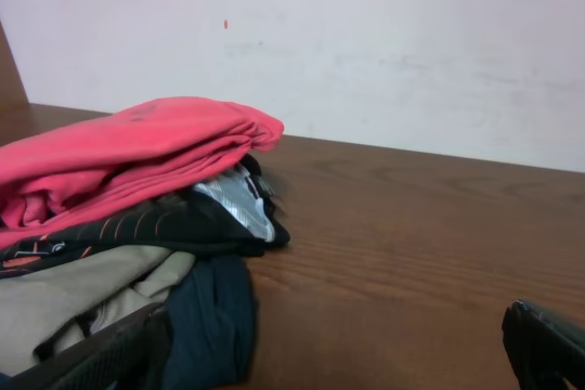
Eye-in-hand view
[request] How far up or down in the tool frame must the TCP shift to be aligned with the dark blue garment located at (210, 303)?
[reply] Move 0.11 metres down.
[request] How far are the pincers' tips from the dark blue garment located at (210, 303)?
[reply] It measures 0.18 metres.
